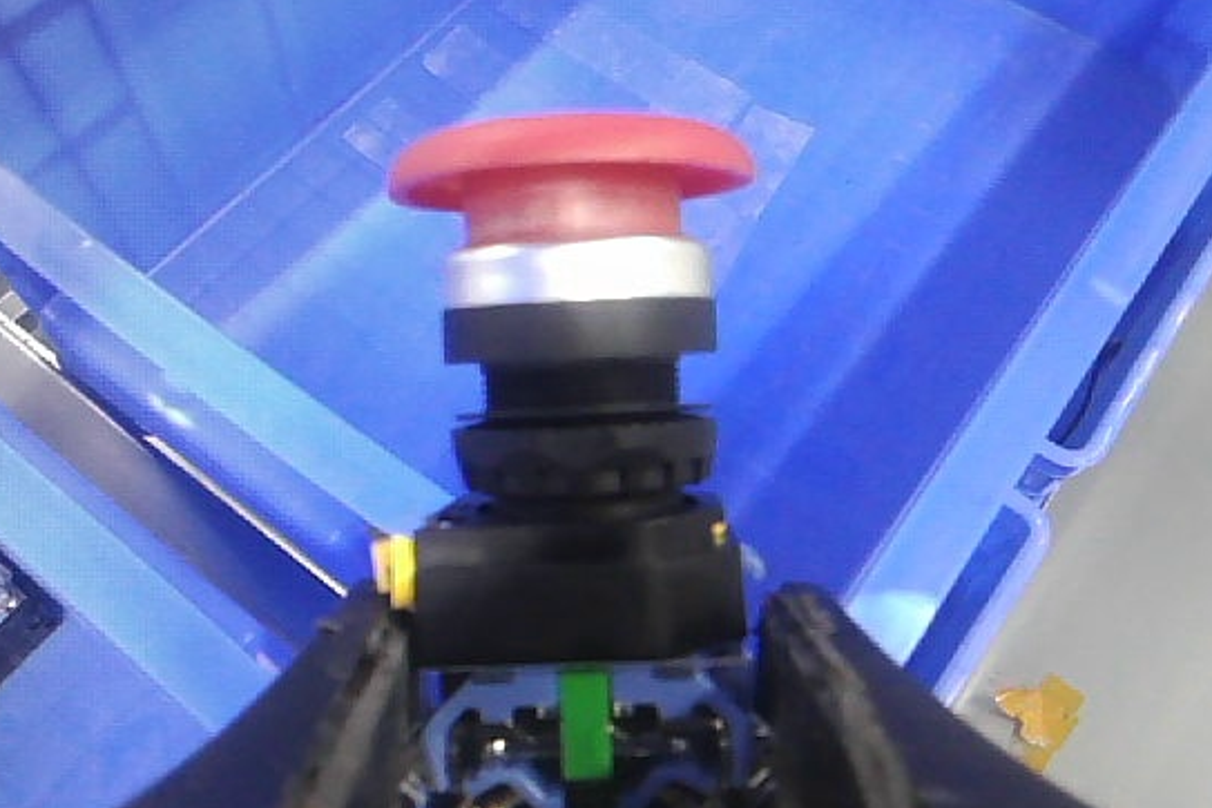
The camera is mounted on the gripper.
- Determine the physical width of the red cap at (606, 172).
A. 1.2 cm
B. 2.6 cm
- A
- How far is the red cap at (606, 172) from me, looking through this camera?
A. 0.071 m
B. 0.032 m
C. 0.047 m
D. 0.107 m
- D
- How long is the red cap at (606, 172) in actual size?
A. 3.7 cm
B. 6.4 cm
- A
